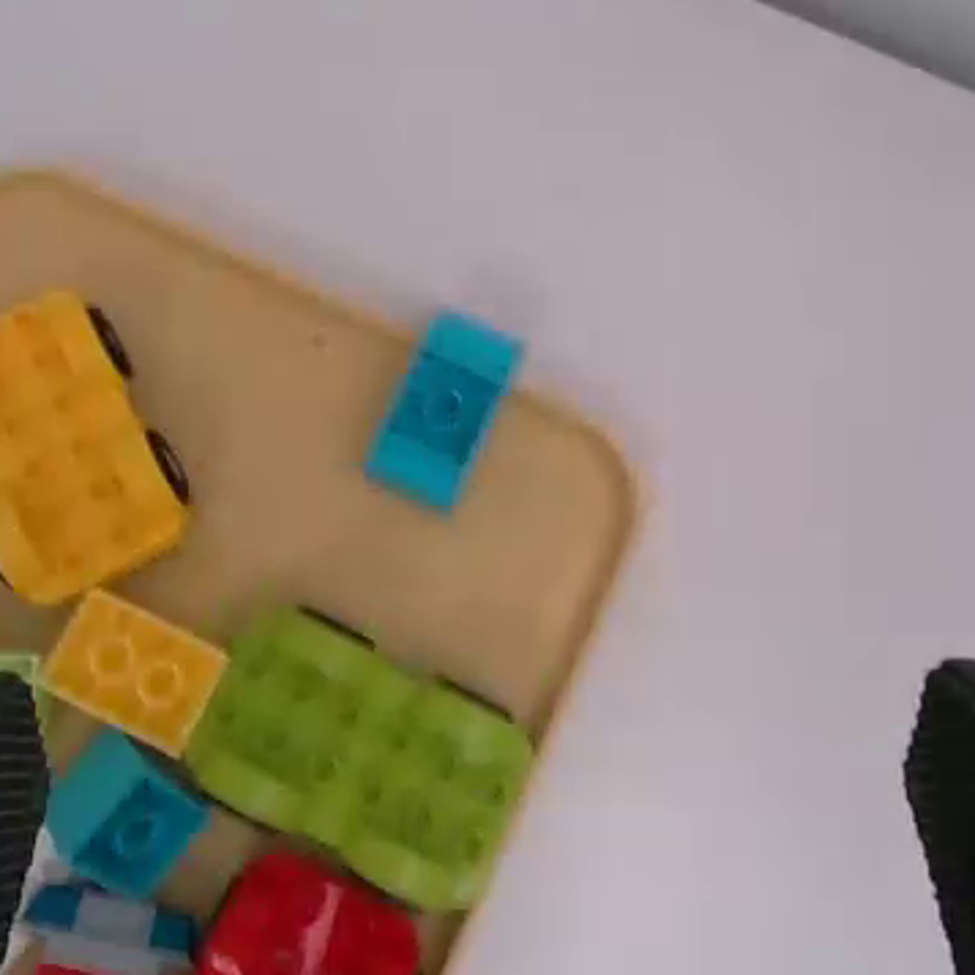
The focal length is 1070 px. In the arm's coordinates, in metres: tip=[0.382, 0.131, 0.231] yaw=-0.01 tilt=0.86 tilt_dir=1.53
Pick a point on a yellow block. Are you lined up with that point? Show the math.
Yellow block: at (118, 665)
Going straight down, the gripper lands at: (451, 777)
Gap right in the picture ≈ -0.100 m
Gap up in the picture ≈ 0.031 m
Picture right, in the arm's axes = (cos(yaw), sin(yaw)) = (cos(-0.01), sin(-0.01)) = (1.000, -0.010)
Picture up, in the arm's axes = (-sin(yaw), cos(yaw)) = (0.010, 1.000)
Move = gap right · picture right + gap up · picture up = -0.100 · (1.000, -0.010) + 0.031 · (0.010, 1.000) = (-0.100, 0.032) m
Target = tip + move = (0.382, 0.131) + (-0.100, 0.032) = (0.282, 0.163) m
Distance to move = √((-0.100)² + 0.032²) = 0.105 m
Lined up (within 0.02 m)? 0.105 ≥ 0.02, so no
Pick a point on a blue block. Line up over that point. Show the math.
Blue block: at (424, 454)
Going straight down, the gripper lands at: (451, 777)
Gap right in the picture ≈ -0.010 m
Gap up in the picture ≈ 0.096 m
Picture right, in the arm's axes = (cos(yaw), sin(yaw)) = (cos(-0.01), sin(-0.01)) = (1.000, -0.010)
Picture up, in the arm's axes = (-sin(yaw), cos(yaw)) = (0.010, 1.000)
Move = gap right · picture right + gap up · picture up = -0.010 · (1.000, -0.010) + 0.096 · (0.010, 1.000) = (-0.009, 0.096) m
Target = tip + move = (0.382, 0.131) + (-0.009, 0.096) = (0.373, 0.227) m
Distance to move = √((-0.009)² + 0.096²) = 0.096 m
Lined up before moving (within 0.02 m)? 0.096 ≥ 0.02, so no
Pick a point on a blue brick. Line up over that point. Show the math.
Blue brick: at (118, 820)
Going straight down, the gripper lands at: (451, 777)
Gap right in the picture ≈ -0.097 m
Gap up in the picture ≈ -0.012 m
Picture right, in the arm's axes = (cos(yaw), sin(yaw)) = (cos(-0.01), sin(-0.01)) = (1.000, -0.010)
Picture up, in the arm's axes = (-sin(yaw), cos(yaw)) = (0.010, 1.000)
Move = gap right · picture right + gap up · picture up = -0.097 · (1.000, -0.010) + (-0.012) · (0.010, 1.000) = (-0.097, -0.011) m
Target = tip + move = (0.382, 0.131) + (-0.097, -0.011) = (0.285, 0.120) m
Distance to move = √((-0.097)² + (-0.011)²) = 0.098 m
Lined up before moving (within 0.02 m)? 0.098 ≥ 0.02, so no
